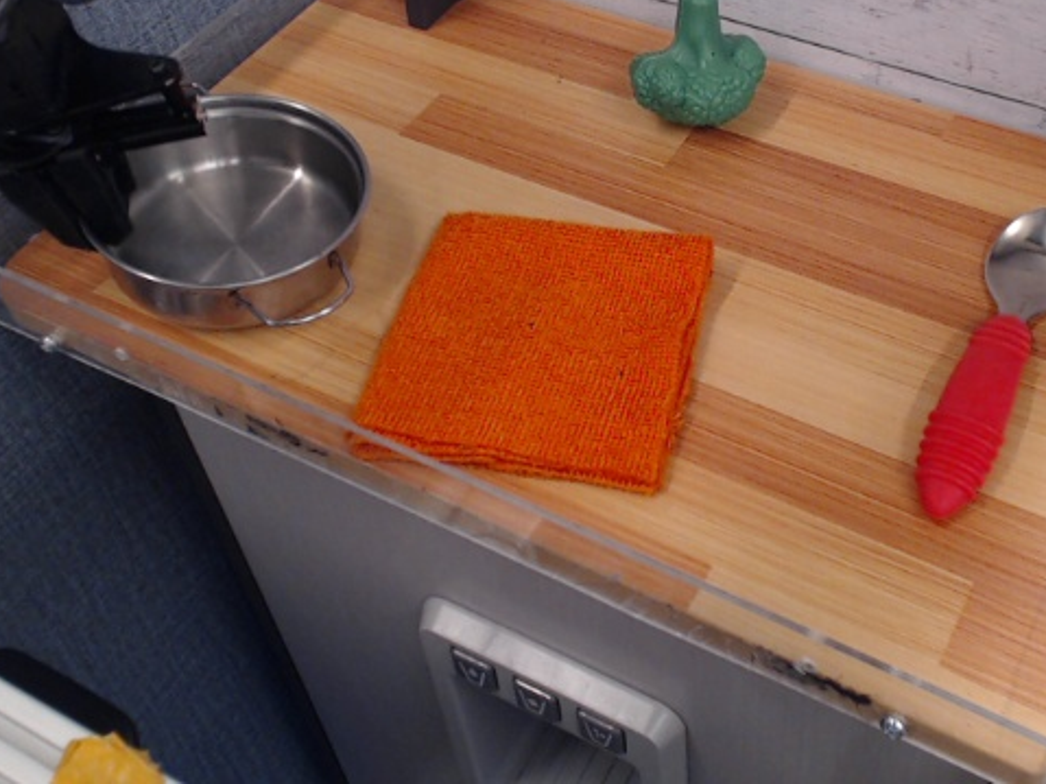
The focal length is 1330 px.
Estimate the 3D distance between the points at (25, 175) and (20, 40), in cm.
5.2
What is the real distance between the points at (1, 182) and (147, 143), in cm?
4.7
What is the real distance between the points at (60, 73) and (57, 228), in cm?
6.1
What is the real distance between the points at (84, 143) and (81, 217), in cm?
5.0
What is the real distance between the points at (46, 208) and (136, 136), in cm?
4.2
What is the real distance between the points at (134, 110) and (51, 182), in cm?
4.1
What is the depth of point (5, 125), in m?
0.420
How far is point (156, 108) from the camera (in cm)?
44.3
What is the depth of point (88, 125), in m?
0.434
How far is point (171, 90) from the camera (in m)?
0.432
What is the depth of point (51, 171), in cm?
45.9
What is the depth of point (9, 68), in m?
0.401
